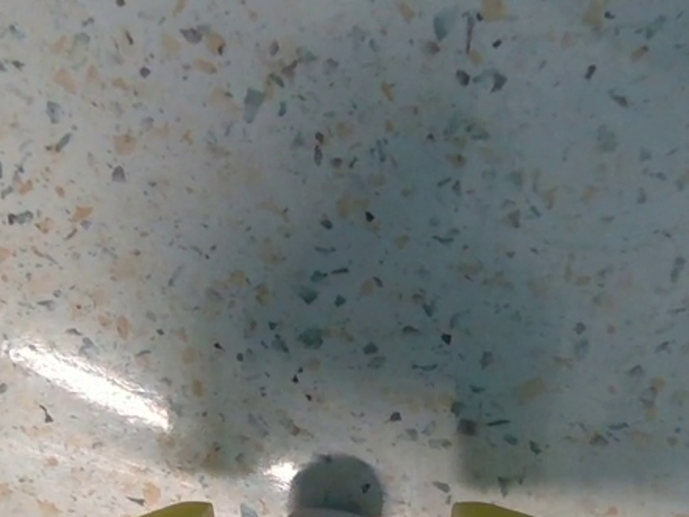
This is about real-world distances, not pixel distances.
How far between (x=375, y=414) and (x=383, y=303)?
19 mm

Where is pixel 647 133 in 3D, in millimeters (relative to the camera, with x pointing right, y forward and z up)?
(41, 86, 17)

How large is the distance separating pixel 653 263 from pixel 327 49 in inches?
2.20

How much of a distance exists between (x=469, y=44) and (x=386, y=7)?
12 mm

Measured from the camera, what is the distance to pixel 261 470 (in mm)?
101

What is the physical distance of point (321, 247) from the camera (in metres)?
0.09

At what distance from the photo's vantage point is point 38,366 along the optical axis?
98 mm

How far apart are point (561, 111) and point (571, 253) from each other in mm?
20

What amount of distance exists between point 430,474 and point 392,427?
11mm

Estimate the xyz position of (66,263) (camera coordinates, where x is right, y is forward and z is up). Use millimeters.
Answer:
(-43, 93, -1)

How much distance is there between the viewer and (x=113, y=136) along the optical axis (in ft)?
0.29

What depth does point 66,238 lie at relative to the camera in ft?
0.30

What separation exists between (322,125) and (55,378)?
6.0 cm

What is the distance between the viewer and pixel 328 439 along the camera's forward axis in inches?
3.90

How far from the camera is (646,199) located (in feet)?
0.29

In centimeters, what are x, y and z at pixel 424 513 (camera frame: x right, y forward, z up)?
(1.4, 10.2, -4.3)

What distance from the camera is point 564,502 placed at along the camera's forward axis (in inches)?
3.95

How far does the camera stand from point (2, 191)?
0.09m
